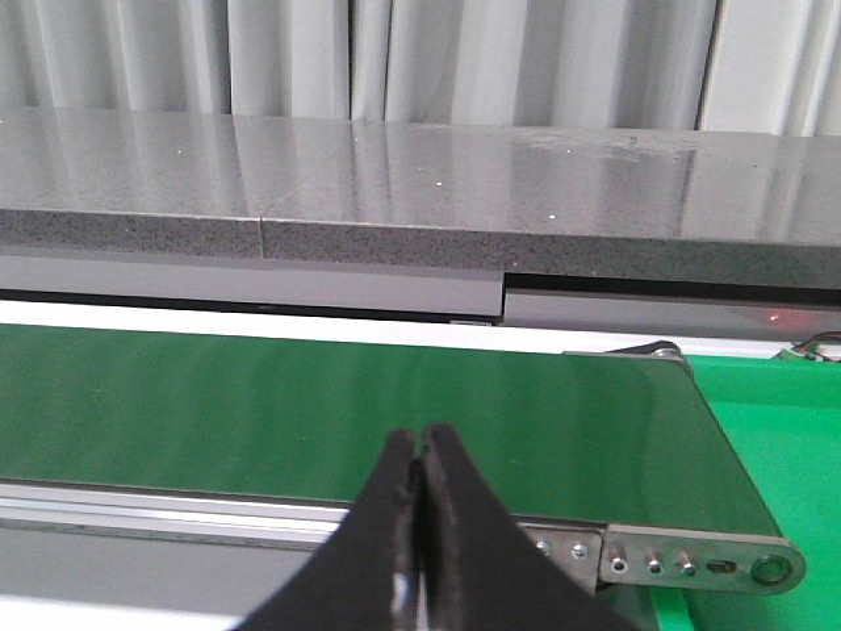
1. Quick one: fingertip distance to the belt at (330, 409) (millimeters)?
around 242 millimeters
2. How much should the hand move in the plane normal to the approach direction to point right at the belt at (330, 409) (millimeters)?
51 millimeters to the left, then 108 millimeters down
